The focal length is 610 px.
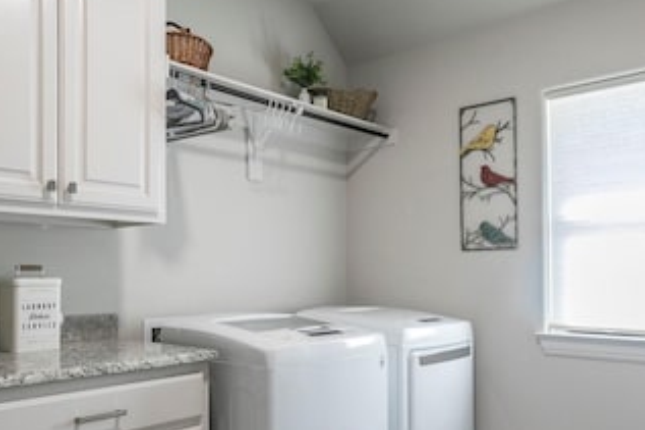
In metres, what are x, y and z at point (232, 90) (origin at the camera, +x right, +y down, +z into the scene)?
(-0.38, -0.52, 2.57)

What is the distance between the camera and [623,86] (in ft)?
8.92

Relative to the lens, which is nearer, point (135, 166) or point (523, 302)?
point (135, 166)

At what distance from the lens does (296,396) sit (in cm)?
200

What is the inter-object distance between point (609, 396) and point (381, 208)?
1480 millimetres

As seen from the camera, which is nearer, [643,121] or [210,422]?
[210,422]

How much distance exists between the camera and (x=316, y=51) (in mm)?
3427

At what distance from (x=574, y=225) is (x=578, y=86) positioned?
0.63 metres

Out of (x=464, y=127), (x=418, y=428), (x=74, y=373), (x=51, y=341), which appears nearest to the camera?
(x=74, y=373)

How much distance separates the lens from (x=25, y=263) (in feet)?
7.03

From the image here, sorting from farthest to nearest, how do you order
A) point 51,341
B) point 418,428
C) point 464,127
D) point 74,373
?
1. point 464,127
2. point 418,428
3. point 51,341
4. point 74,373

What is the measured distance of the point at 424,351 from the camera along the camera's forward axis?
2.66m

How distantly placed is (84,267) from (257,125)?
1110 millimetres

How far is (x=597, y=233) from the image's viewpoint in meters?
2.77

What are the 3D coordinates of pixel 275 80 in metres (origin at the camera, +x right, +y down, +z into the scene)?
(-0.24, -0.69, 3.16)

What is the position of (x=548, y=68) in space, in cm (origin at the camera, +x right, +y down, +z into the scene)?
(106, -69, 291)

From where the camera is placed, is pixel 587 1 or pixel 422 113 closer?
pixel 587 1

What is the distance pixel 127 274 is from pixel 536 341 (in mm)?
1887

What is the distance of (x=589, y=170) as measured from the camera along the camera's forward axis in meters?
2.80

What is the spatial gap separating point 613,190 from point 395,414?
4.55ft

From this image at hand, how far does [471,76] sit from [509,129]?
0.36m

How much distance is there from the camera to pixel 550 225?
2.89 meters

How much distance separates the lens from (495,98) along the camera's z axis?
3.06 m
